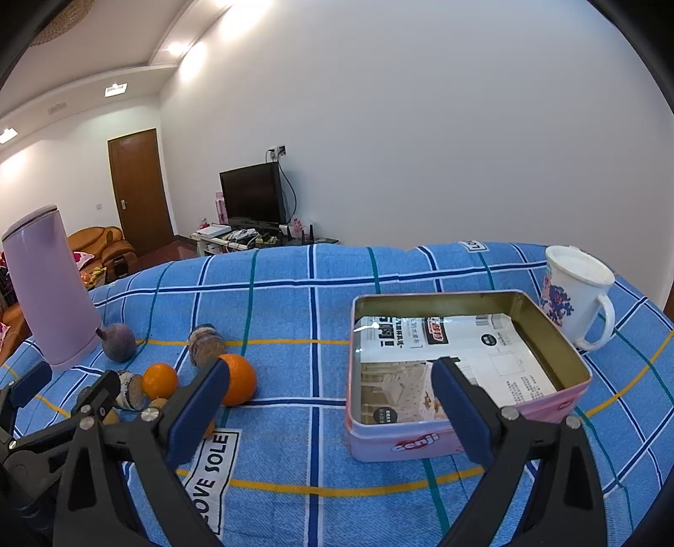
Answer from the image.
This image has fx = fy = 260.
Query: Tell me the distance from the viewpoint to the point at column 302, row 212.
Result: About 68.8 inches
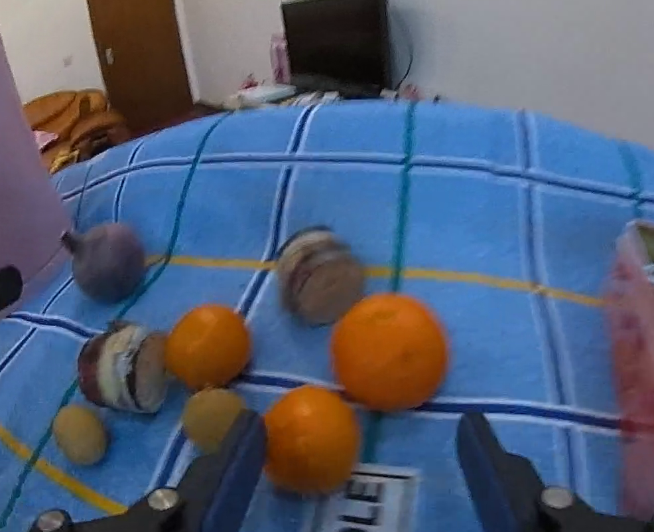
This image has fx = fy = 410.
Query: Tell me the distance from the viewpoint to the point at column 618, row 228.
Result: About 8.0 inches
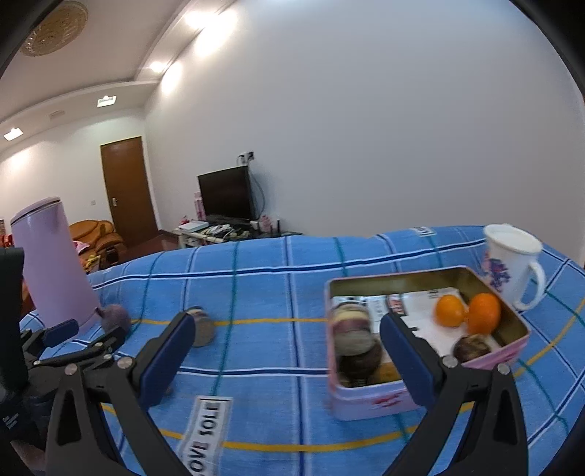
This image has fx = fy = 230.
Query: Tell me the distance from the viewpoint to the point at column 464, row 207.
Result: About 34.1 inches
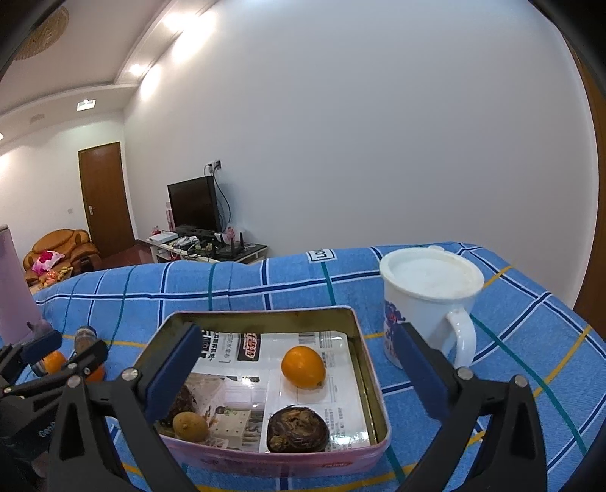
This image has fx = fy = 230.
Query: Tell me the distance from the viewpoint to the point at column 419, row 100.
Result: About 30.3 inches
